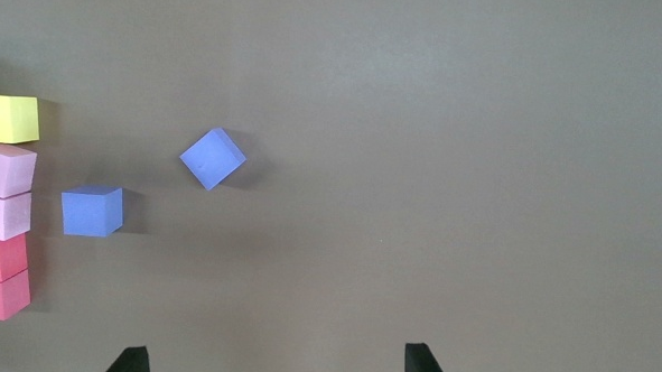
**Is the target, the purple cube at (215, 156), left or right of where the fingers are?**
left

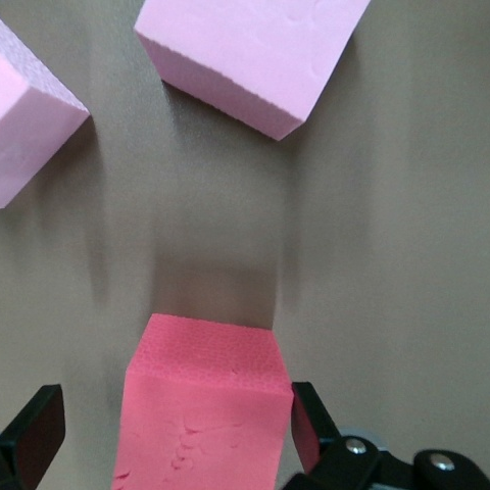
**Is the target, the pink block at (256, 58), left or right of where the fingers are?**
right

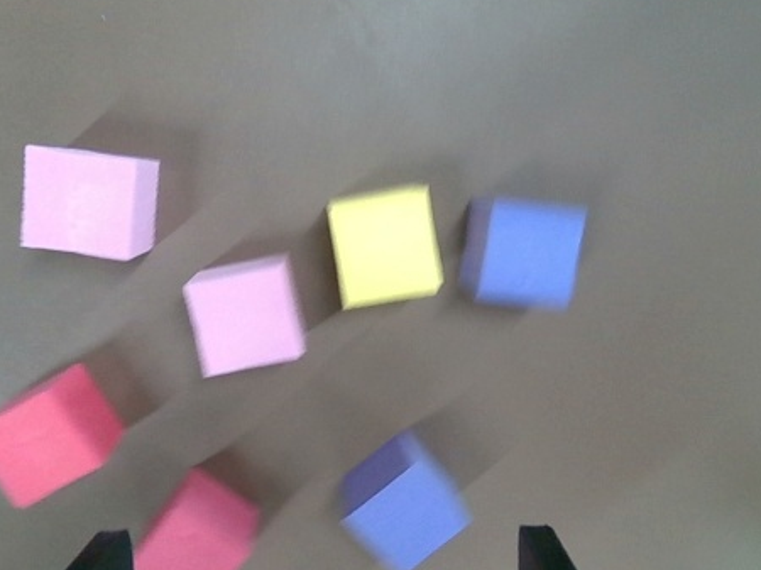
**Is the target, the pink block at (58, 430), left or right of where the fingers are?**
left

